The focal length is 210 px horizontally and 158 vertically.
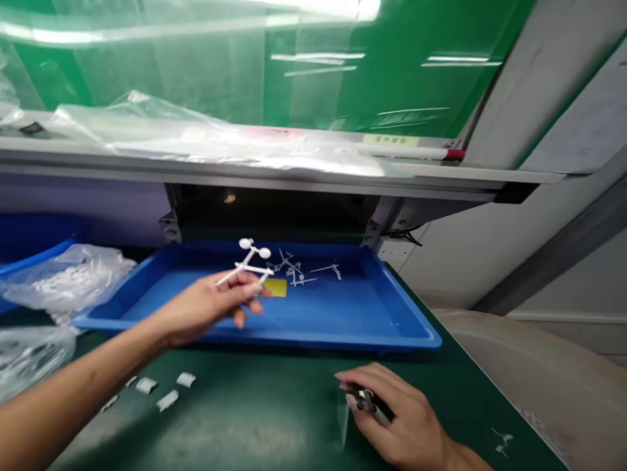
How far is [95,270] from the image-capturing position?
285 millimetres

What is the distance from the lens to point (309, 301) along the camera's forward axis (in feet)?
1.52

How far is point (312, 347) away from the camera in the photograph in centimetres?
36.3

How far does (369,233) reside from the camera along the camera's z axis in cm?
52.2

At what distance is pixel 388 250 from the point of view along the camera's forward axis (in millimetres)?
607

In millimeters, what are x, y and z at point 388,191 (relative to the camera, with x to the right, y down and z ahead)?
(98, -79, 300)

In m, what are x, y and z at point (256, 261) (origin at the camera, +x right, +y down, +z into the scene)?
(-0.164, 0.099, 0.571)

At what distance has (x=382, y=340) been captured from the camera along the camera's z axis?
346 mm

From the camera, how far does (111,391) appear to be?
169 millimetres

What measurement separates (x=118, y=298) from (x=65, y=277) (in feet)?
0.37

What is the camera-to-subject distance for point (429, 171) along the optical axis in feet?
0.98

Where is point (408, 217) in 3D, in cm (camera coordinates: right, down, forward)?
(24.0, -6.2, 58.5)

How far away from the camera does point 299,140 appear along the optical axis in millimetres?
366
